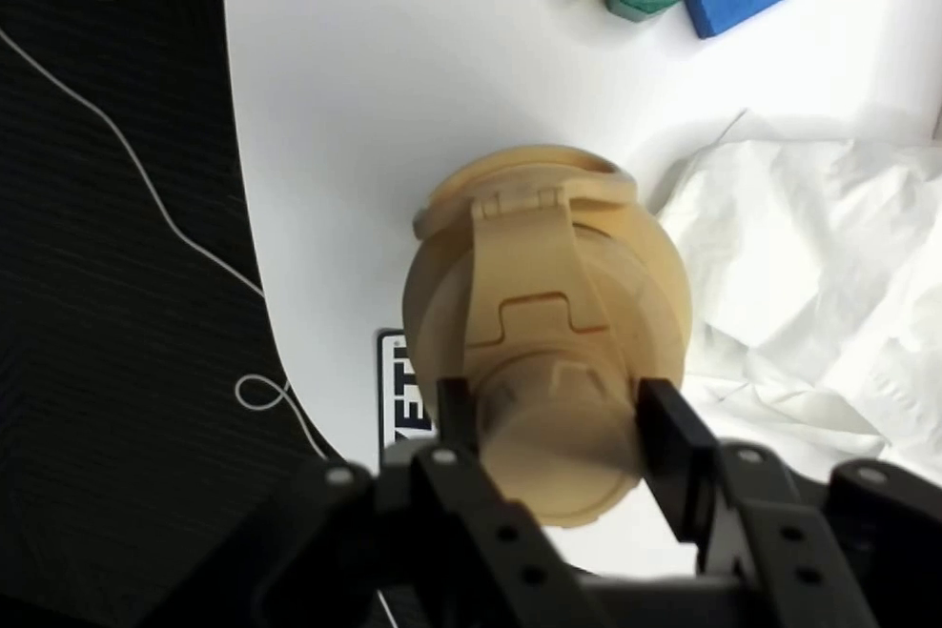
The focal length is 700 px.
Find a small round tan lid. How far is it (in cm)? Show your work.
Location: (556, 468)
Edge pixels: (504, 368), (612, 506)
Size in pixels = sqrt((612 - 504)^2 + (506 - 368)^2) = 175 px
Actual size: about 4.1 cm
Depth = focal length * actual size / size in pixels = 700 * 4.1 / 175 = 16.4 cm
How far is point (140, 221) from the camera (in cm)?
123.8
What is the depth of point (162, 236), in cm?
124.3
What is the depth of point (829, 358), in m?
0.34
